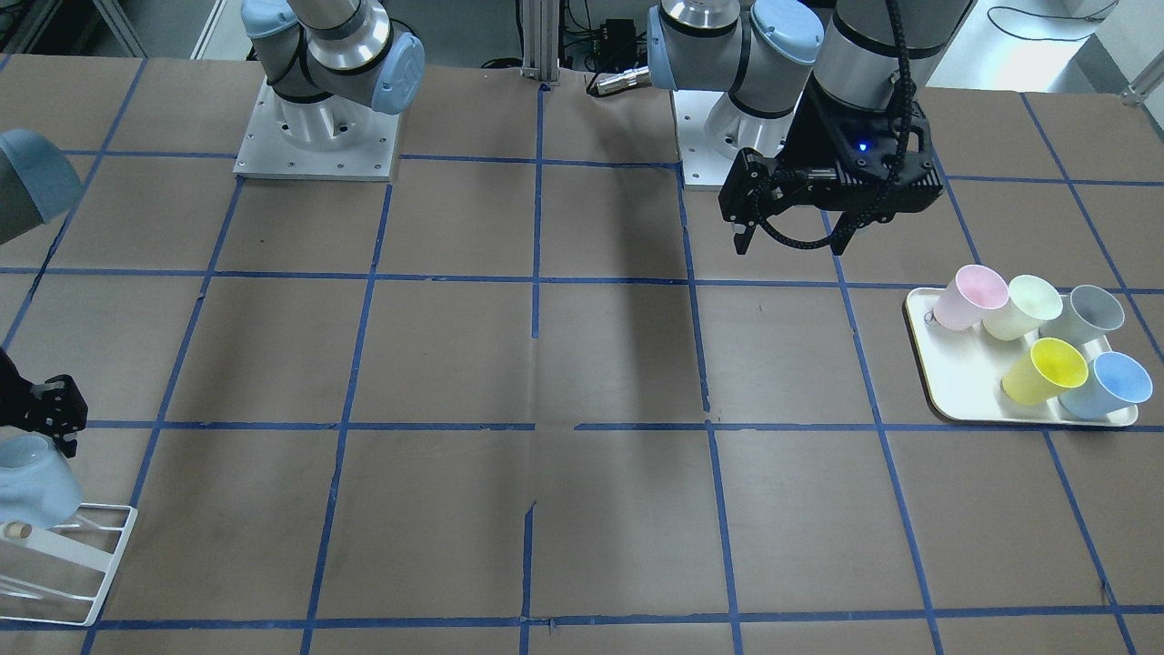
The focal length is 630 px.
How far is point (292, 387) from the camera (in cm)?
86.5
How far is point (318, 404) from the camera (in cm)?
85.6
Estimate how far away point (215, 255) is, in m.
0.97
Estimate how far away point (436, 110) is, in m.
1.15
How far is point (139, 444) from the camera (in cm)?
81.4
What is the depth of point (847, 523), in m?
0.80
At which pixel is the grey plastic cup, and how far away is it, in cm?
(1088, 311), 91.8 cm
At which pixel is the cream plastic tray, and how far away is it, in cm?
(962, 369), 92.4 cm
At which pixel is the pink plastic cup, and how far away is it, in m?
(973, 290), 0.942 m
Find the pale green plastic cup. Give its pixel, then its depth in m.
(1033, 301), 0.931 m
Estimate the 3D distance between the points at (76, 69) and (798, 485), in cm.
141.8
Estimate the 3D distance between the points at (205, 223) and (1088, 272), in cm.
141.8
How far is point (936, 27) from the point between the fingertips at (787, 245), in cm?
23.4
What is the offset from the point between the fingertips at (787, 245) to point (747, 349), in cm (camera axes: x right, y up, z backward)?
4.8, -10.8, -33.6
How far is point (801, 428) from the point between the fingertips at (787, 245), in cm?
36.2
